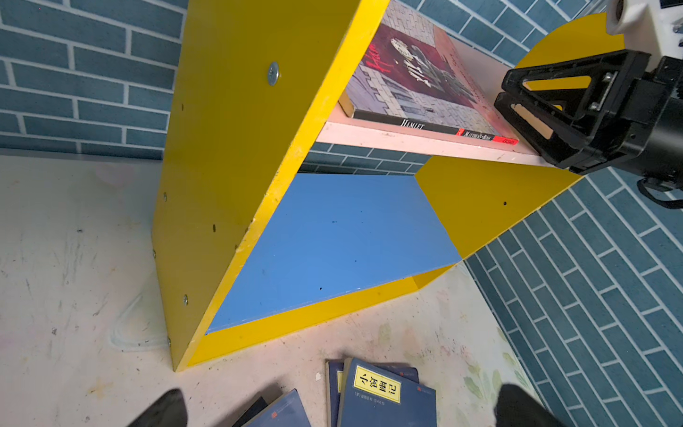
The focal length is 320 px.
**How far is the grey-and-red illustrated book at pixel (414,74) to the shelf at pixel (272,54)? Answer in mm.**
Close to 107 mm.

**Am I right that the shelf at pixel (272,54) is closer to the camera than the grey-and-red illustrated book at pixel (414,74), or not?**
Yep.

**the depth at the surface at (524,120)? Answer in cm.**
Somewhere near 28.2 cm.

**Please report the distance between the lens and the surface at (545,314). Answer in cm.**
Roughly 79.2 cm from the viewpoint.

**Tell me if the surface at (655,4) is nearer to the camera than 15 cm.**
Nope.

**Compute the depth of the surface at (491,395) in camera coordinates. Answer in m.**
It's 0.671 m away.

